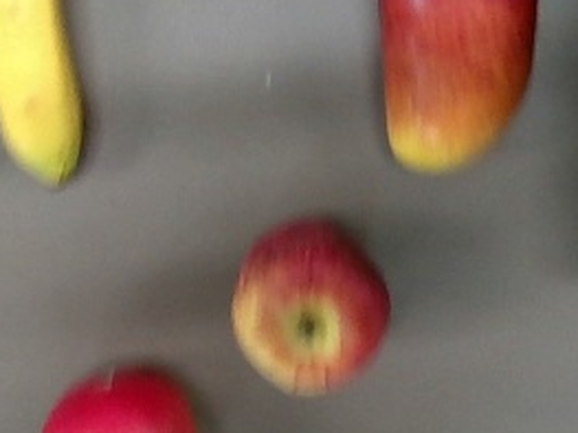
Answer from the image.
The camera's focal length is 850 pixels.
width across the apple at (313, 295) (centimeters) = 7.1
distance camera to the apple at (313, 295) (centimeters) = 36.1
